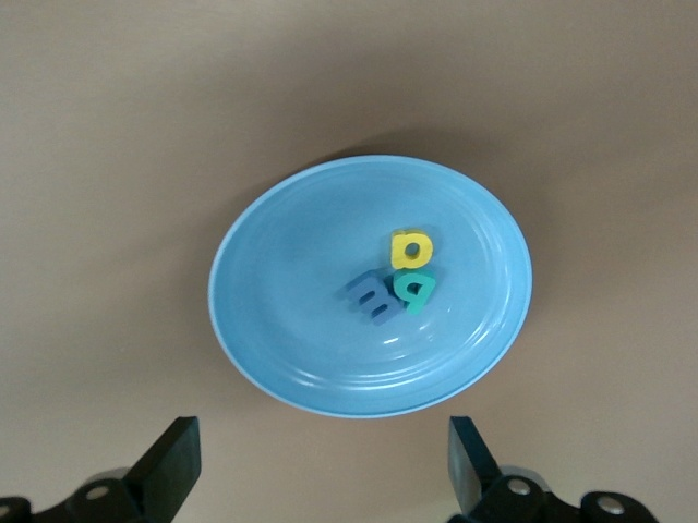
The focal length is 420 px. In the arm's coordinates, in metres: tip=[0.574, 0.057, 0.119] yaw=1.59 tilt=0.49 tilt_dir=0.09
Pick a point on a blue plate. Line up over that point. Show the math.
Blue plate: pixel (319, 229)
Going straight down, the gripper lands at: (327, 265)
Gap right in the image ~ -0.004 m
Gap up in the image ~ 0.025 m
Image right, in the arm's axes = (cos(yaw), sin(yaw)) = (cos(1.59), sin(1.59)) = (-0.019, 1.000)
Image up, in the arm's axes = (-sin(yaw), cos(yaw)) = (-1.000, -0.019)
Move = gap right * image right + gap up * image up = -0.004 * (-0.019, 1.000) + 0.025 * (-1.000, -0.019) = (-0.025, -0.004) m
New position = tip + move = (0.574, 0.057) + (-0.025, -0.004) = (0.549, 0.053) m
Distance to move = sqrt((-0.025)**2 + (-0.004)**2) = 0.025 m
Lined up already (within 0.02 m)? 0.025 >= 0.02, so no
